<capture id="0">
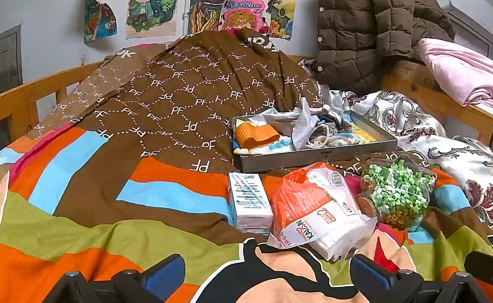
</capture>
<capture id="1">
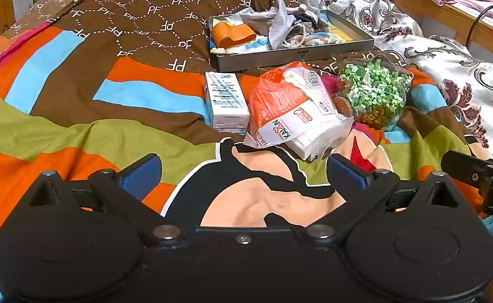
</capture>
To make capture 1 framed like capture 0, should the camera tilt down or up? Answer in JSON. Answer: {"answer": "up"}
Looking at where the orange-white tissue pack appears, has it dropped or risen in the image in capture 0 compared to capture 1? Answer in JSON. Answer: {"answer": "dropped"}
